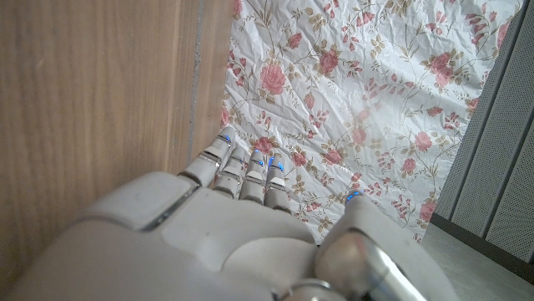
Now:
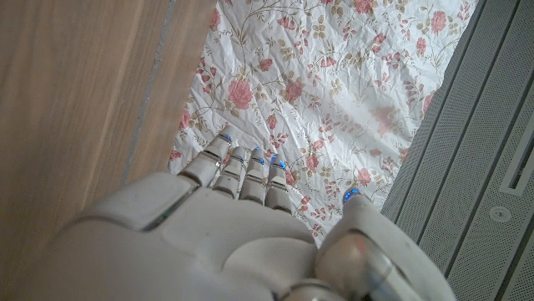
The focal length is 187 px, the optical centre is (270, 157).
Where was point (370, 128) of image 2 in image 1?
[426, 83]
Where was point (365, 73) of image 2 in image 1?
[413, 19]
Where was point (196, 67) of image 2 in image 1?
[227, 62]
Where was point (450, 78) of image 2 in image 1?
out of view
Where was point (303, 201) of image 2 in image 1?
[353, 178]
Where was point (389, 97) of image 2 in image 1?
[447, 40]
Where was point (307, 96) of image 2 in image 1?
[345, 64]
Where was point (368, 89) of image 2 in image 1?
[418, 38]
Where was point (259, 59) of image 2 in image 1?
[287, 37]
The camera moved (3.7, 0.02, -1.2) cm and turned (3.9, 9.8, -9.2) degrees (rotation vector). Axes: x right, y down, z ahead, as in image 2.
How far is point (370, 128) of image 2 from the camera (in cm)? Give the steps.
Same point in image 1: (426, 83)
Lens distortion: small, but non-square pixels can throw off triangulation
Depth by eye: about 69.0 cm
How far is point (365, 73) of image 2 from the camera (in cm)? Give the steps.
Same point in image 1: (413, 19)
Lens distortion: small, but non-square pixels can throw off triangulation
Depth by eye: about 64.0 cm
